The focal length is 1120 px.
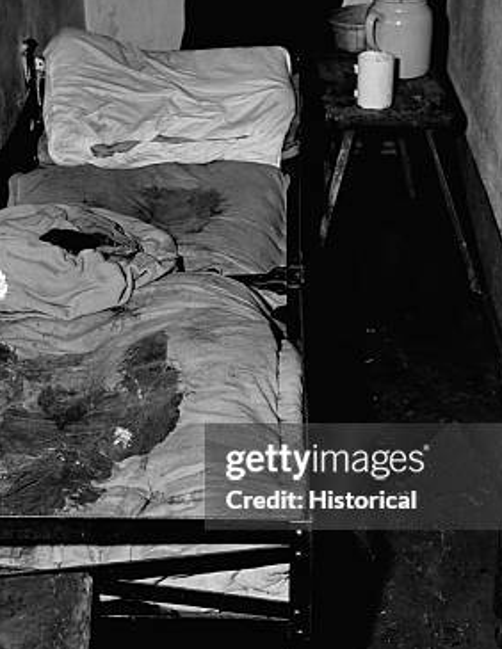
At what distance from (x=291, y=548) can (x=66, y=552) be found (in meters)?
0.39

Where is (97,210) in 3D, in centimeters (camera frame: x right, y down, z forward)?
(-39, -29, 280)

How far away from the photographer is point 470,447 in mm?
3107

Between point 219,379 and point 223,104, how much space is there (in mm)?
1393

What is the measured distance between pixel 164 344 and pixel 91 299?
0.24 m

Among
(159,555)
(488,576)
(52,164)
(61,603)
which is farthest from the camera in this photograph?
(52,164)

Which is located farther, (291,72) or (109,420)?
(291,72)

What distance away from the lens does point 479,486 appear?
295 cm

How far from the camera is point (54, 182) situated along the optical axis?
318cm

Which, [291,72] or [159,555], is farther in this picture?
[291,72]

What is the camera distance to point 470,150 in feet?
13.5

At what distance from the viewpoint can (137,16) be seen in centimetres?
478

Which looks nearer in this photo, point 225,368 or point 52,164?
point 225,368

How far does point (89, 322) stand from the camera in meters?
2.53

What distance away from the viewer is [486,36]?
3793 mm

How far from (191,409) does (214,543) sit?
1.40 feet

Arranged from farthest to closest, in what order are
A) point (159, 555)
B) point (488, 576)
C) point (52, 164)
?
point (52, 164) > point (488, 576) > point (159, 555)

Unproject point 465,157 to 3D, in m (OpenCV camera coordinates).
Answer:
(0.81, -0.64, 4.25)

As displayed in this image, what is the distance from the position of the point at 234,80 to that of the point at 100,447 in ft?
5.50

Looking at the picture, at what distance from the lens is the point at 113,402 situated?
7.54 feet

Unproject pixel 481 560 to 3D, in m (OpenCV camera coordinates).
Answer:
(0.55, 0.57, 2.72)

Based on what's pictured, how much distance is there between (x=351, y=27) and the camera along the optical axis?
424 cm

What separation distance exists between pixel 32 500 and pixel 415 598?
1.01 meters
